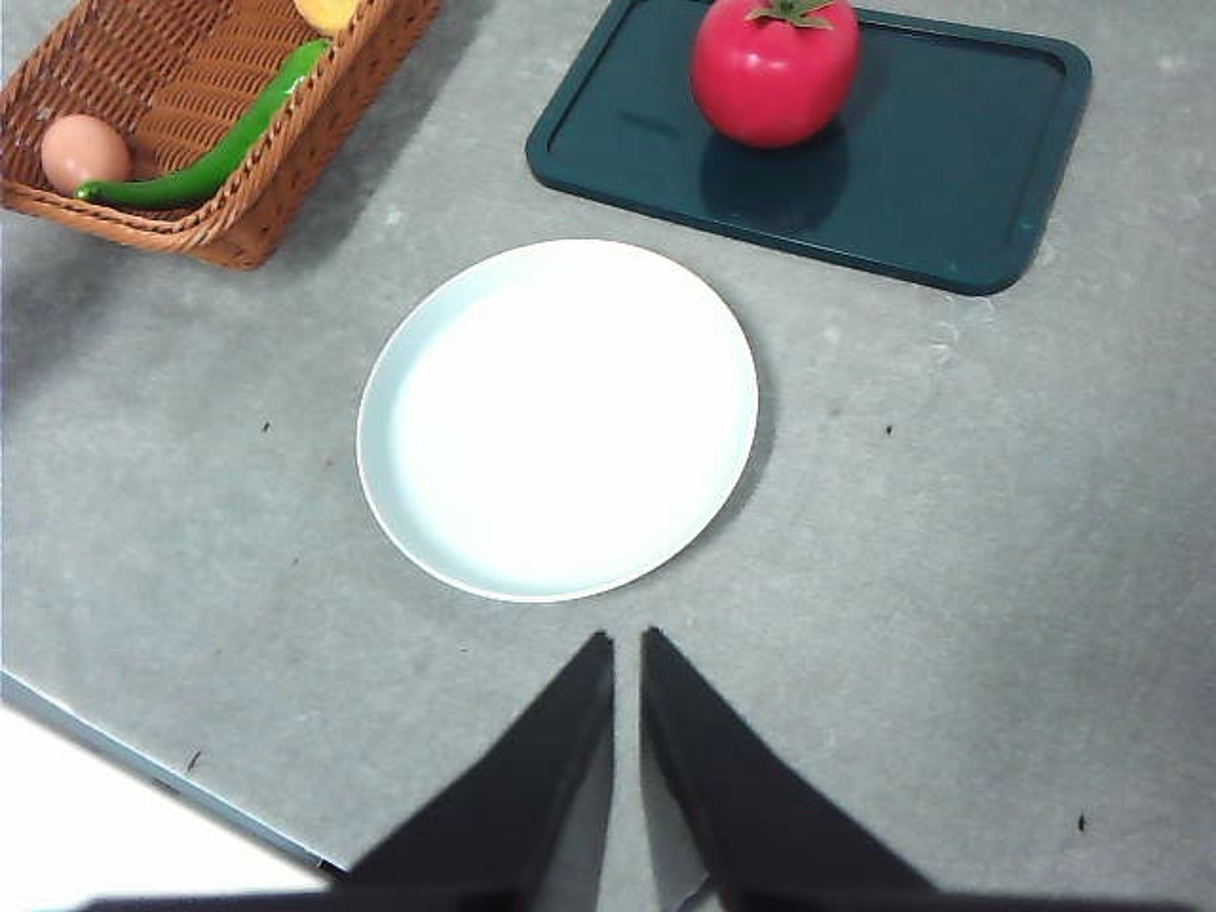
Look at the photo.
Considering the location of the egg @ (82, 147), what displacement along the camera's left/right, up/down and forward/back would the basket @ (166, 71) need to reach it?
left by 0.1 inches, then down by 3.1 inches, then back by 3.2 inches
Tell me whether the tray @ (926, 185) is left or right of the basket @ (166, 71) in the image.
right
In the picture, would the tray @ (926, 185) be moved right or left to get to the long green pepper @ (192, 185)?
left
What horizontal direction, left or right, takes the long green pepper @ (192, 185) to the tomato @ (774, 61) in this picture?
right
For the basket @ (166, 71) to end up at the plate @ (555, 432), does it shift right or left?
right
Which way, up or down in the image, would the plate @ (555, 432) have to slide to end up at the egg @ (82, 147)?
up
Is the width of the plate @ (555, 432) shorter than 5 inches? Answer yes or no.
no
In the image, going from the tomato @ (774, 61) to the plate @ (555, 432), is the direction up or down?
down
